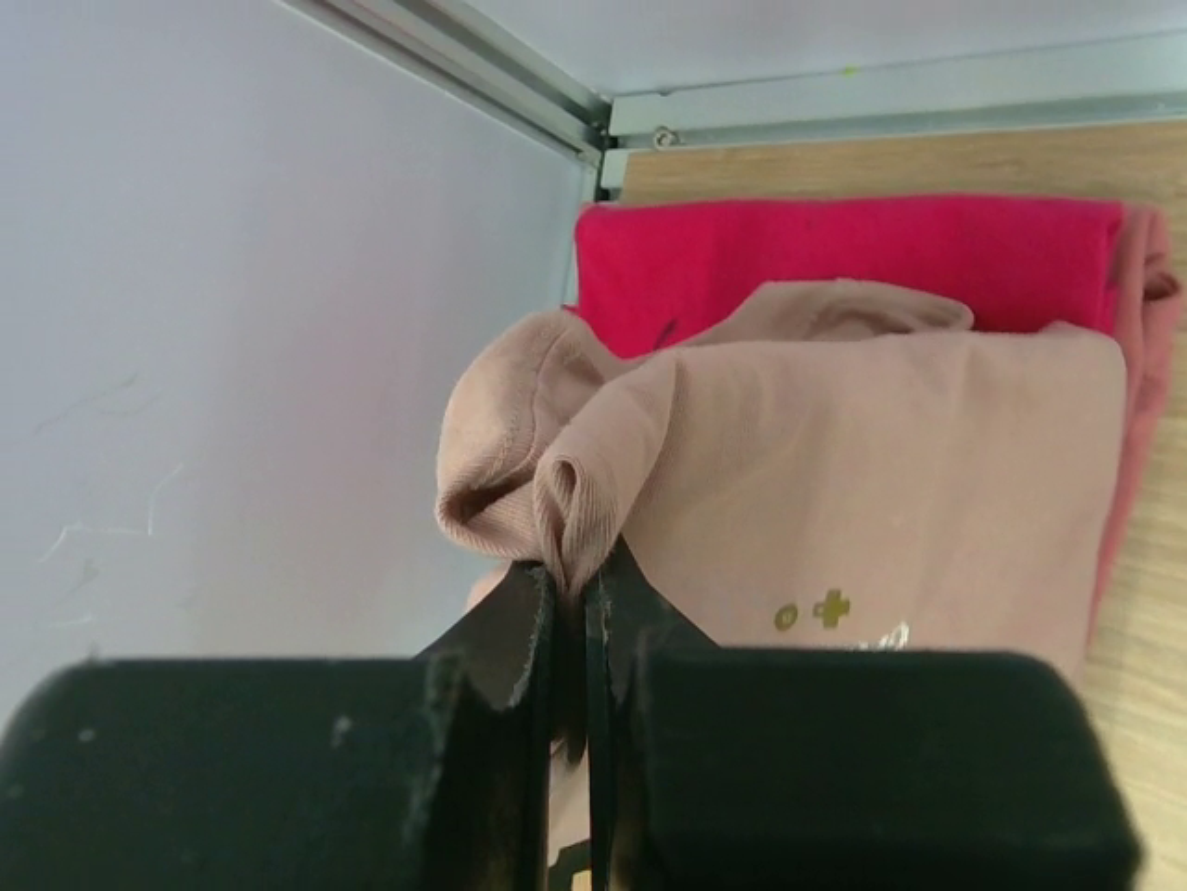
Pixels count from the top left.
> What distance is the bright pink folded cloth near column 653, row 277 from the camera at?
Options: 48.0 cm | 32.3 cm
32.3 cm
